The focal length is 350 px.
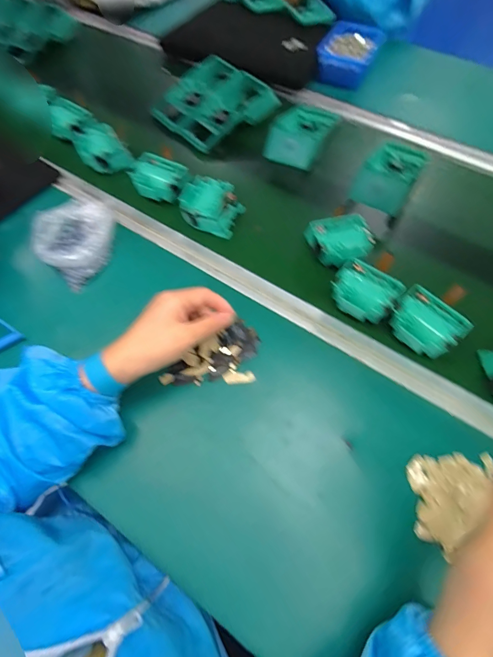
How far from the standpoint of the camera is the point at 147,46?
2.800 ft

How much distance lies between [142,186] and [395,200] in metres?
0.389

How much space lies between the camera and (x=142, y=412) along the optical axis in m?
0.418

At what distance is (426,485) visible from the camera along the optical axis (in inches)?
14.26

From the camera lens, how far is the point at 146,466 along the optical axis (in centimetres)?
41.8

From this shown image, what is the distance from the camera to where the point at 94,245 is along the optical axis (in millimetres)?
485

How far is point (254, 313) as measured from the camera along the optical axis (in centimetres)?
46.4

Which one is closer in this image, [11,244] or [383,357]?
[383,357]

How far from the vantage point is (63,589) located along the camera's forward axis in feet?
0.818

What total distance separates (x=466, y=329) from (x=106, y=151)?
0.609 meters

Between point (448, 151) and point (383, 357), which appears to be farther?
point (448, 151)

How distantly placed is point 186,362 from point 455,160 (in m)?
0.577

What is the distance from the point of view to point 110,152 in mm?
595

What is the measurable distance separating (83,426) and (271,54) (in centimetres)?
95.0

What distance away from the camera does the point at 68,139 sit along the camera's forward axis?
2.056 ft

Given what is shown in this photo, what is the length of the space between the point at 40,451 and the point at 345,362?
34.2 centimetres

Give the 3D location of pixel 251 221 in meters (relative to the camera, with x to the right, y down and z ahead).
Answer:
(0.009, -0.174, 0.567)

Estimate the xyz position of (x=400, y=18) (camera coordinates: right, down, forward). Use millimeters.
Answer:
(385, -772, 872)

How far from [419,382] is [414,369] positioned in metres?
0.018

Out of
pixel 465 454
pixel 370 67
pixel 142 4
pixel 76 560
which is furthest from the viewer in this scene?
pixel 142 4

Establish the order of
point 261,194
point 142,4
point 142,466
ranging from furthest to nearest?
point 142,4
point 261,194
point 142,466

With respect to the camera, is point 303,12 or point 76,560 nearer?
point 76,560

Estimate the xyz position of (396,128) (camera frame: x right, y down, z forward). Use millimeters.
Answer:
(280, -373, 652)
